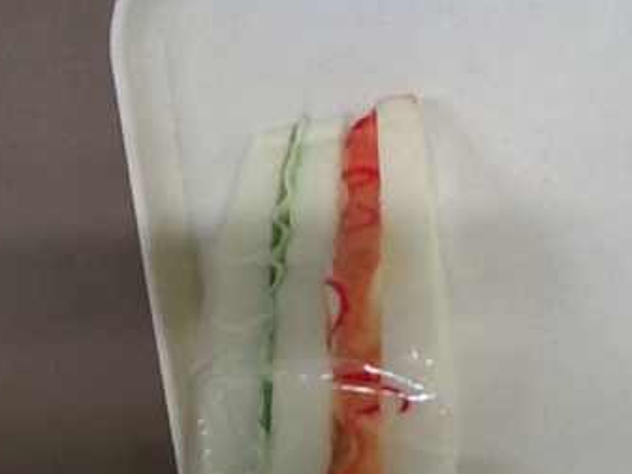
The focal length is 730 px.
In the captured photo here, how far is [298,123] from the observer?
207 millimetres

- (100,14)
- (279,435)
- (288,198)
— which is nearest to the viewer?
(279,435)

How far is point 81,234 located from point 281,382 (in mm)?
93

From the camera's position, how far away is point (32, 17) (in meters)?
0.222

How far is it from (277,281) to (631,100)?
105 mm

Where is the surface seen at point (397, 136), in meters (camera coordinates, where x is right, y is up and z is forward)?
(0.022, 0.027, 0.195)

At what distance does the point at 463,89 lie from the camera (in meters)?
0.198

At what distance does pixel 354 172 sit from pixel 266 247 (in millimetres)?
30

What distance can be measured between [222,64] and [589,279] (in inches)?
4.66

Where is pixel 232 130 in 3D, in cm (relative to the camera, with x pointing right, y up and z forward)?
(-2.3, 3.0, 21.2)

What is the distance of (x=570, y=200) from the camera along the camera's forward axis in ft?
0.642

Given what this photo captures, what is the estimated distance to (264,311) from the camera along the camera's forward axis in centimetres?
18.6

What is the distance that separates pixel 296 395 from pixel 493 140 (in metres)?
0.089

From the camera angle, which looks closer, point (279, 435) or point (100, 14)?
point (279, 435)

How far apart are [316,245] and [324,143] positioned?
0.035m

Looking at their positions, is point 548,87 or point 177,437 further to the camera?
point 177,437

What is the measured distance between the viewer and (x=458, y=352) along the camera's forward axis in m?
0.207

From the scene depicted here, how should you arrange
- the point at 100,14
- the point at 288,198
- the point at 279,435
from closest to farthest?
1. the point at 279,435
2. the point at 288,198
3. the point at 100,14

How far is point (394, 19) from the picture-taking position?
199 millimetres

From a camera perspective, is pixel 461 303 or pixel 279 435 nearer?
pixel 279 435

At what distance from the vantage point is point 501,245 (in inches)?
7.91

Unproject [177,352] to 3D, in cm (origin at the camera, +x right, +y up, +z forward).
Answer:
(-4.1, -3.5, 22.4)

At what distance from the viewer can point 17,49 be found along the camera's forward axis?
0.734ft
